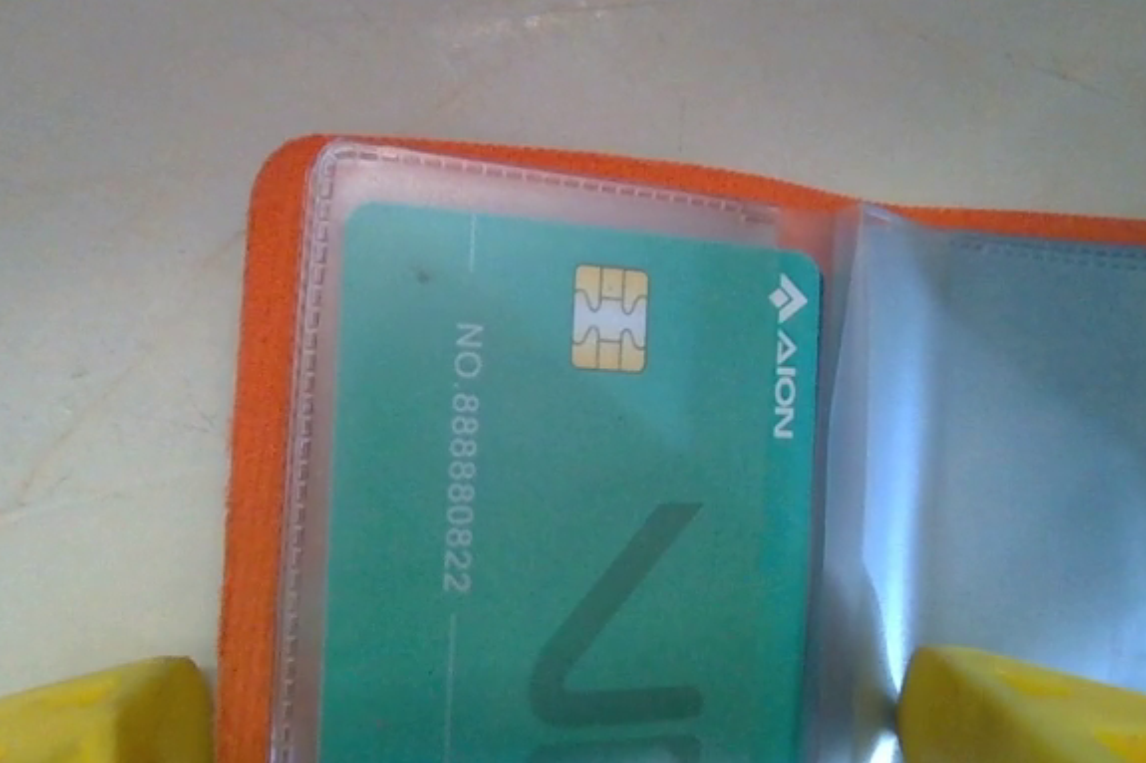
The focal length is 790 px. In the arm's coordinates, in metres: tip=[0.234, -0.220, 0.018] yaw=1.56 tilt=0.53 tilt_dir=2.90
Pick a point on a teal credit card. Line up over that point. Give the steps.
Teal credit card: pixel (555, 580)
Spot straight below the gripper: (550, 690)
Gap right in the picture ≈ -0.001 m
Gap up in the picture ≈ 0.015 m
Picture right, in the arm's axes = (cos(yaw), sin(yaw)) = (cos(1.56), sin(1.56)) = (0.011, 1.000)
Picture up, in the arm's axes = (-sin(yaw), cos(yaw)) = (-1.000, 0.011)
Move = gap right · picture right + gap up · picture up = -0.001 · (0.011, 1.000) + 0.015 · (-1.000, 0.011) = (-0.015, -0.001) m
Target = tip + move = (0.234, -0.220) + (-0.015, -0.001) = (0.219, -0.221) m
Distance to move = √((-0.015)² + (-0.001)²) = 0.015 m
Lined up before moving (within 0.02 m)? 0.015 < 0.02, so yes
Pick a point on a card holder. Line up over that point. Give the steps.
Card holder: pixel (278, 419)
Spot straight below the gripper: (550, 690)
Gap right in the picture ≈ -0.029 m
Gap up in the picture ≈ 0.032 m
Picture right, in the arm's axes = (cos(yaw), sin(yaw)) = (cos(1.56), sin(1.56)) = (0.011, 1.000)
Picture up, in the arm's axes = (-sin(yaw), cos(yaw)) = (-1.000, 0.011)
Move = gap right · picture right + gap up · picture up = -0.029 · (0.011, 1.000) + 0.032 · (-1.000, 0.011) = (-0.032, -0.029) m
Target = tip + move = (0.234, -0.220) + (-0.032, -0.029) = (0.202, -0.249) m
Distance to move = √((-0.032)² + (-0.029)²) = 0.043 m
Lined up before moving (within 0.02 m)? 0.043 ≥ 0.02, so no
